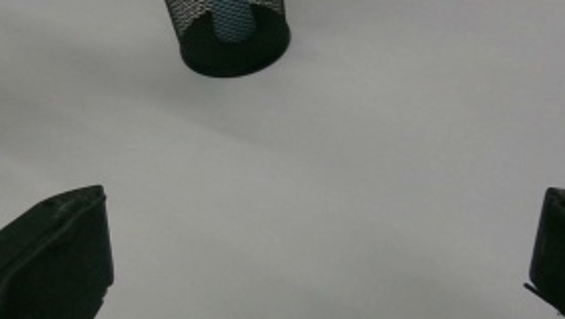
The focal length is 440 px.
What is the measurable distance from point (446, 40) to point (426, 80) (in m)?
0.045

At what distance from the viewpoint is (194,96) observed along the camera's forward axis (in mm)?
295

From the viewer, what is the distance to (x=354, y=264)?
20.6cm

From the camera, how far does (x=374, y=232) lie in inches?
8.48

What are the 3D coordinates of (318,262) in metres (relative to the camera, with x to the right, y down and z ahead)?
(0.017, 0.050, 0.209)

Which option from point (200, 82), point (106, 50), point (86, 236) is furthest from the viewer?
point (106, 50)

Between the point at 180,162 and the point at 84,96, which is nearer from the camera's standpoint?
the point at 180,162

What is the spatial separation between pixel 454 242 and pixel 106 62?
0.273 meters

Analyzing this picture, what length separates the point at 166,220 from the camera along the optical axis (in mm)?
234

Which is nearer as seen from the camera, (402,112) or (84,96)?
(402,112)

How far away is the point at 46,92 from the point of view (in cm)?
31.6

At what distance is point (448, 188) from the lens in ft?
0.745

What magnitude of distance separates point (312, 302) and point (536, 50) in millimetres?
224

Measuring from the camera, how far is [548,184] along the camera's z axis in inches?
8.74

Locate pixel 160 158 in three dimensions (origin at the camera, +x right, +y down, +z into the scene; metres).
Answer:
(-0.074, 0.000, 0.263)

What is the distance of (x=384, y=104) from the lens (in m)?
0.270

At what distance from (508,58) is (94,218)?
286 millimetres

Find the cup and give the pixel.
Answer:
(226, 2)
